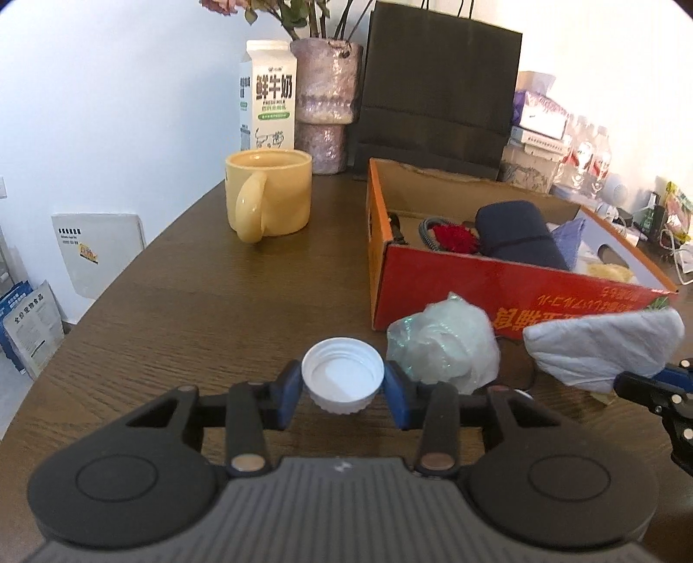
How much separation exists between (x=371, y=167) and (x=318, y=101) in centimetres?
22.3

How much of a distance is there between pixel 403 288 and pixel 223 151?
1.990 ft

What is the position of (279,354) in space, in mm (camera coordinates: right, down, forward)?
(-43, 43, 208)

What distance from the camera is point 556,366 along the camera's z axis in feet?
0.54

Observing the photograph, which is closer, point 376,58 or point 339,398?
point 339,398

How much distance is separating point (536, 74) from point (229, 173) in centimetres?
54.7

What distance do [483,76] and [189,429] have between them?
0.58m

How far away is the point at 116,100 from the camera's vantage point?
0.55m

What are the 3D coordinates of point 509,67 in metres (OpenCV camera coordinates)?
(0.274, -0.367, 0.388)

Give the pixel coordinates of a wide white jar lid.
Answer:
(342, 380)

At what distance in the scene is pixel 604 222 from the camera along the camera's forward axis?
32.9 cm

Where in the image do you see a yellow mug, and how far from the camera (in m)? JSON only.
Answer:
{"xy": [269, 199], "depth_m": 0.308}

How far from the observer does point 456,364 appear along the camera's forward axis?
0.15m

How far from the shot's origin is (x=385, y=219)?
0.22m

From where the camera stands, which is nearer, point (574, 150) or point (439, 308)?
point (439, 308)

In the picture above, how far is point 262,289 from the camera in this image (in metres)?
0.26

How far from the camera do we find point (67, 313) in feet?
3.28

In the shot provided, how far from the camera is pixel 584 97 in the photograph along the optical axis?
473 millimetres

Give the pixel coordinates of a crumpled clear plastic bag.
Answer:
(446, 346)

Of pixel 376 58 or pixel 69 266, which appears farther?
pixel 69 266

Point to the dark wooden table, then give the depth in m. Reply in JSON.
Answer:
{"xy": [173, 312], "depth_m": 0.229}
